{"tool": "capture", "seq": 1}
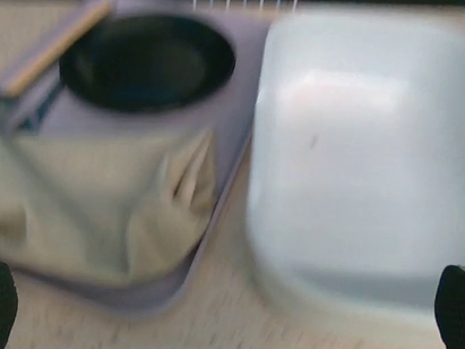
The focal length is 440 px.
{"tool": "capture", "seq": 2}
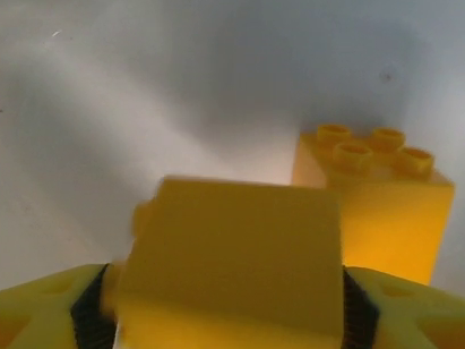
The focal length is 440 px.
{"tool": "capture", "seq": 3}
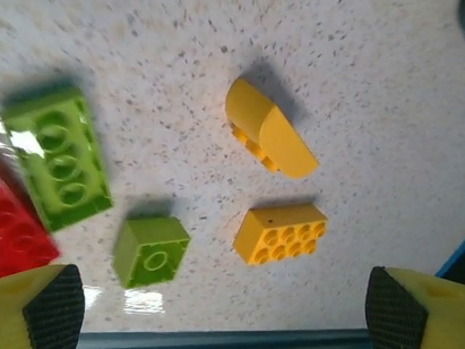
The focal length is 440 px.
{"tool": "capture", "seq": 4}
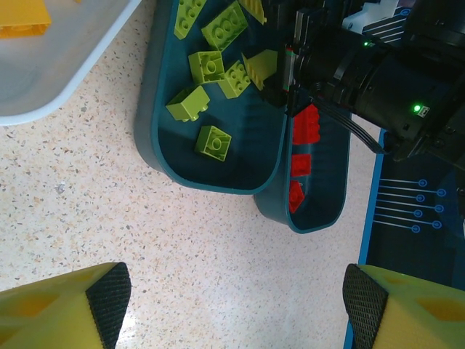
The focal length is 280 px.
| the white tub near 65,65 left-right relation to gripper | left |
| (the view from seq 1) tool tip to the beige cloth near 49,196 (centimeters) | 19.2 |
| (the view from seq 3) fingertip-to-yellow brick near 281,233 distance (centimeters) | 20.5 |
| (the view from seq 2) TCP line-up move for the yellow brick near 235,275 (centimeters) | right by 0.2; up by 1.2 |
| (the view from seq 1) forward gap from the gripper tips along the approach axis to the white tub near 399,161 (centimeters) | 21.2 |
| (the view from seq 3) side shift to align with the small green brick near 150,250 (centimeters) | left by 3.9 |
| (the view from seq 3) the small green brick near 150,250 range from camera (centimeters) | 23.1 |
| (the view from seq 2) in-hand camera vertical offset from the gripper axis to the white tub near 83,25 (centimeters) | up by 4.2 |
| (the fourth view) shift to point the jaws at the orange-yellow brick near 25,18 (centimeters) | left by 14.2; up by 8.0 |
